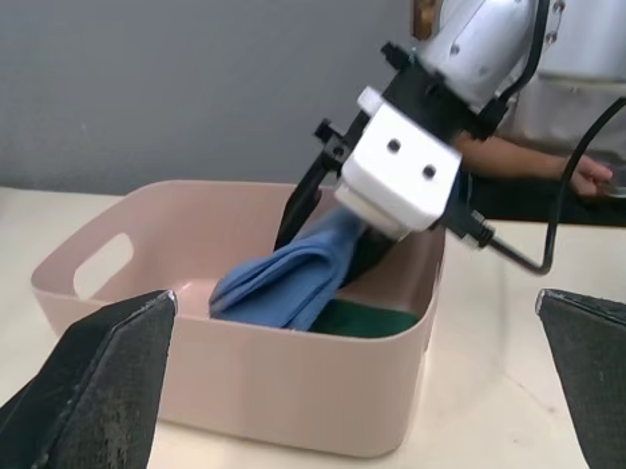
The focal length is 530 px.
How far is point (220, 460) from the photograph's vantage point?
30.1 cm

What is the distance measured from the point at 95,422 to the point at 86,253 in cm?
32.7

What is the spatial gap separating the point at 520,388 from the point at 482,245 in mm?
133

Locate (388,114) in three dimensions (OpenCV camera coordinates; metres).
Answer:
(0.033, -0.053, 0.233)

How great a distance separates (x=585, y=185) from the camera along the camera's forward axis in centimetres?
91.7

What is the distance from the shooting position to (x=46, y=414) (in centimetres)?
5.9

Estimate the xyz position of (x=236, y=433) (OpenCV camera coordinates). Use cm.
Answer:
(-4.5, 11.6, 30.1)

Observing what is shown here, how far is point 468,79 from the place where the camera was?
260mm

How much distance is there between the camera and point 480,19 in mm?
254

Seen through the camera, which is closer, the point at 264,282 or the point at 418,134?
the point at 418,134

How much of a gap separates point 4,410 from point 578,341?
0.273 feet

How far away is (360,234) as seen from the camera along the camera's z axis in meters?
0.314

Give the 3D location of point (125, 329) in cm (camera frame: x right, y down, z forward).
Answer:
(-2.7, 1.4, 7.5)

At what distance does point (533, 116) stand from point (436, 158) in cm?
76.0

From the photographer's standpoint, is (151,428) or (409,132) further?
(409,132)

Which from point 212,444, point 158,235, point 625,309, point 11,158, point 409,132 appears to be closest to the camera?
point 625,309

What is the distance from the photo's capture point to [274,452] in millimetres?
302

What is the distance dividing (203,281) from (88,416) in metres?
0.389

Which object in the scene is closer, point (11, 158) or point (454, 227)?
point (454, 227)

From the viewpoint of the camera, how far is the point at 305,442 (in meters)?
0.287

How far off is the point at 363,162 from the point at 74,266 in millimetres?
232

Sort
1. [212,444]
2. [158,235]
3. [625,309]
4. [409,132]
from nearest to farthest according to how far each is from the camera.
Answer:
[625,309], [409,132], [212,444], [158,235]

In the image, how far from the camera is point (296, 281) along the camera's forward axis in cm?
31.0
